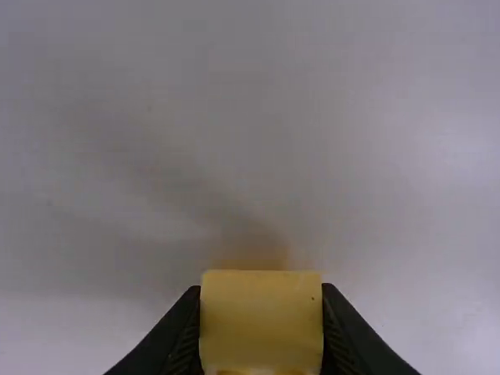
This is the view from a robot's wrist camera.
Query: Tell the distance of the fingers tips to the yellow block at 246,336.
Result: 31 millimeters
